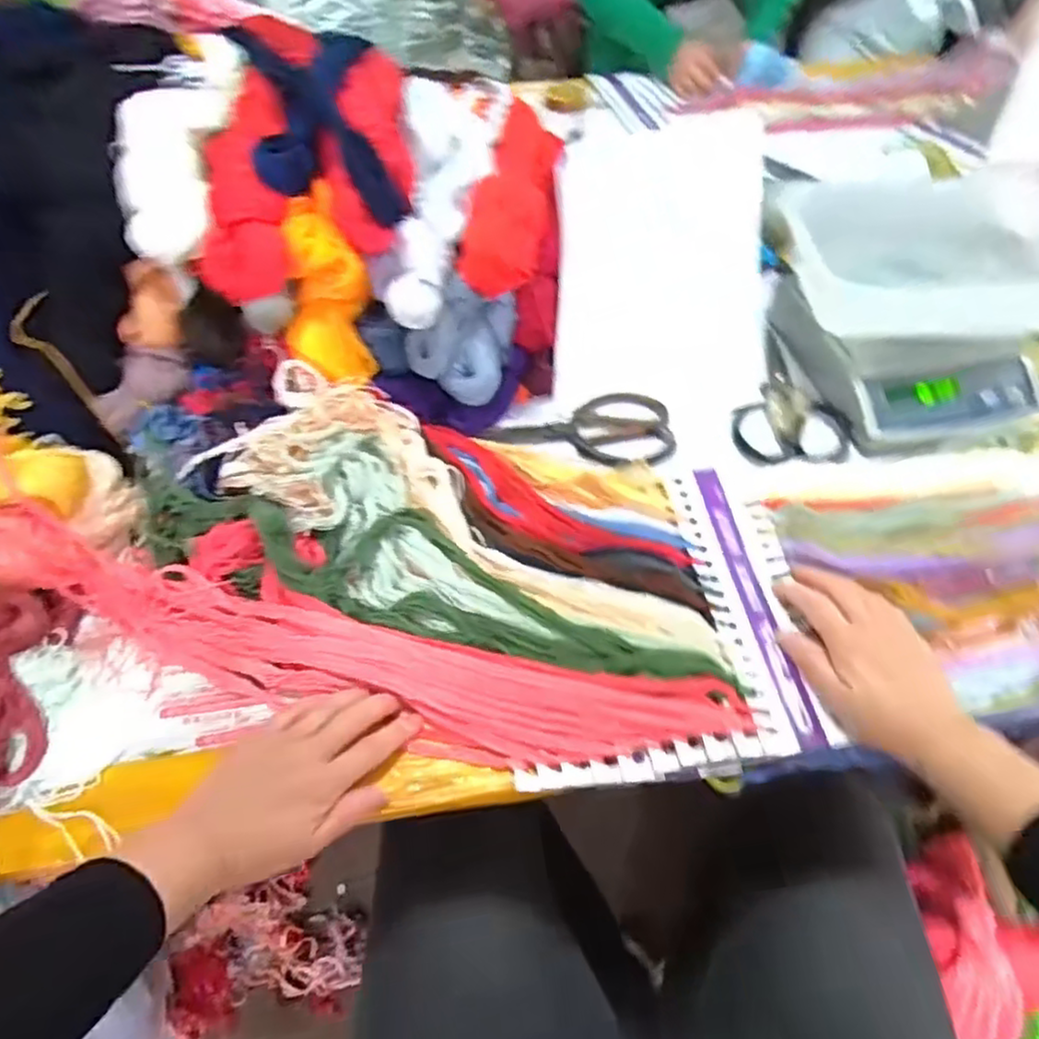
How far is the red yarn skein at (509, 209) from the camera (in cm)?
68.9
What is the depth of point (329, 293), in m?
0.576
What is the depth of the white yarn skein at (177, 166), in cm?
60.0
